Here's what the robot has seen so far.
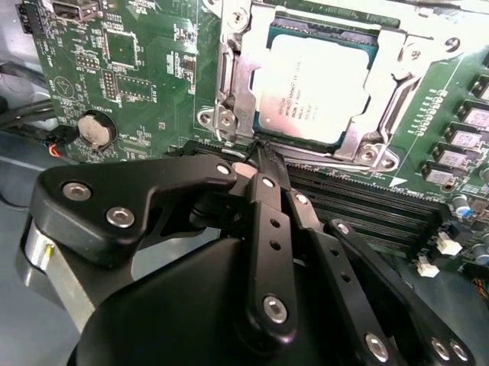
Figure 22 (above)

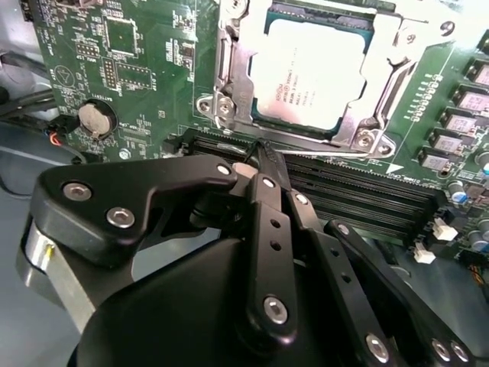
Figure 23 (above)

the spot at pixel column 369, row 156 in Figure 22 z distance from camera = 144 millimetres.
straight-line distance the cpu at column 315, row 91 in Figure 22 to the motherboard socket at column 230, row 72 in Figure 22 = 38 millimetres.
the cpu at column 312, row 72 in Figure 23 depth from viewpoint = 130 millimetres.
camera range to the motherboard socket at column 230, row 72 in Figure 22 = 136 millimetres.
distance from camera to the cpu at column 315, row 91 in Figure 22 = 129 millimetres.
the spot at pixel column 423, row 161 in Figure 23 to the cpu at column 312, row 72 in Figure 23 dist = 69 millimetres.
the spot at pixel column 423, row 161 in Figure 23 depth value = 144 millimetres.
